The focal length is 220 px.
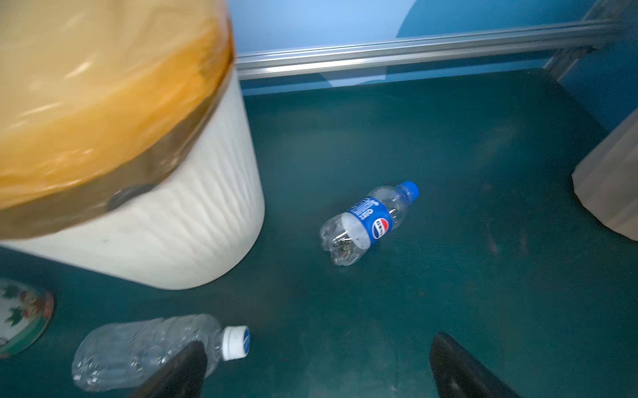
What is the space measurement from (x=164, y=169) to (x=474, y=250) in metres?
0.382

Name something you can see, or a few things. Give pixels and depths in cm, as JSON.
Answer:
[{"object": "blue-labelled bottle", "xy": [371, 222], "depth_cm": 27.8}, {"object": "white cap", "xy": [234, 343], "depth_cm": 23.0}]

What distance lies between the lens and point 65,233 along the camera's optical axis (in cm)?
13.0

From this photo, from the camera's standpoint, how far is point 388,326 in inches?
10.99

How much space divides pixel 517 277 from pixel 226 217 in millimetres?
389

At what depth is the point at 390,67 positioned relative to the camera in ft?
1.554

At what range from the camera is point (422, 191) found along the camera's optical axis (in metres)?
0.368

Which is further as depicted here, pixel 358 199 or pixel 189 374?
pixel 358 199

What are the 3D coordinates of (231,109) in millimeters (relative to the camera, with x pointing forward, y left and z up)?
(161, 60, 71)

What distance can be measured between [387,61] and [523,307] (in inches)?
16.78

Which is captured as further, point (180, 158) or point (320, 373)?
point (320, 373)

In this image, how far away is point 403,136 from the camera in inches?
16.61

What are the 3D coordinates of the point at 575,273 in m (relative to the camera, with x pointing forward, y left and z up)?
(0.315, -0.369, -0.078)

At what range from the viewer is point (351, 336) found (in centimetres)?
27.3

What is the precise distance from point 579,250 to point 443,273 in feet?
0.711

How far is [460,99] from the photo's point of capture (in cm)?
47.3

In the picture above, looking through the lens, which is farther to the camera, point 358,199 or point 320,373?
point 358,199

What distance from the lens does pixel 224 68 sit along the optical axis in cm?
13.5
